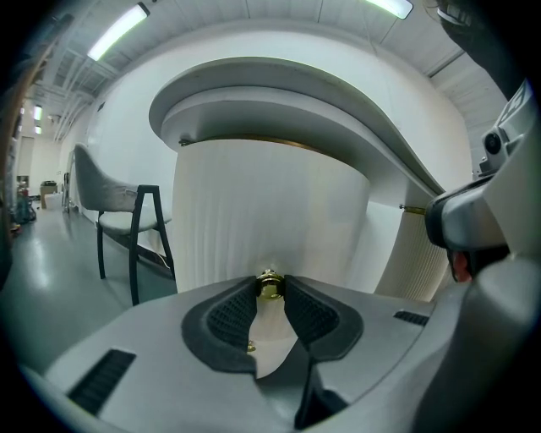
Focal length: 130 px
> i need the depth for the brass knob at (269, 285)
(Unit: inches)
3.8
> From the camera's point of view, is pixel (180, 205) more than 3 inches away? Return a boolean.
true
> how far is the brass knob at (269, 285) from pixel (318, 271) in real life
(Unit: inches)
2.1
